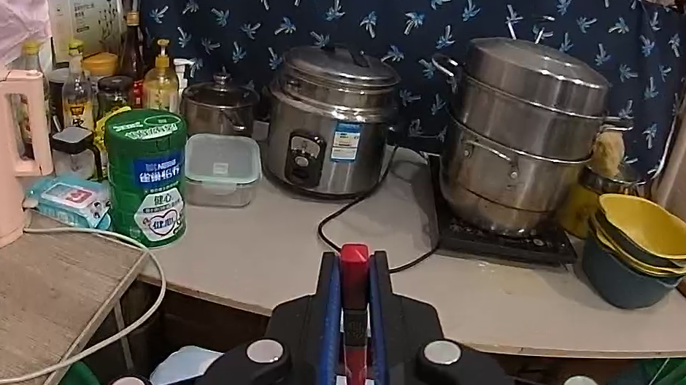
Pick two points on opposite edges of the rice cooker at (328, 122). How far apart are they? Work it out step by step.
Actual size ≈ 22.9 cm
Endpoints: (271, 108), (386, 138)
Size in the image = √((386 - 271)² + (138 - 108)²) = 119 px
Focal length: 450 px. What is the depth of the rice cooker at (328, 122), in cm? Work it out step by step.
Depth = focal length · actual size / size in the image = 450 · 22.9 / 119 = 86.6 cm
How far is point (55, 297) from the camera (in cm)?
45.4
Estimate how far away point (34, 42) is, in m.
0.719
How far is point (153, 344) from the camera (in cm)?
78.1
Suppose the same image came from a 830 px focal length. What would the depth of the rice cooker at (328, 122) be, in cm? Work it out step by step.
Depth = focal length · actual size / size in the image = 830 · 22.9 / 119 = 159.7 cm
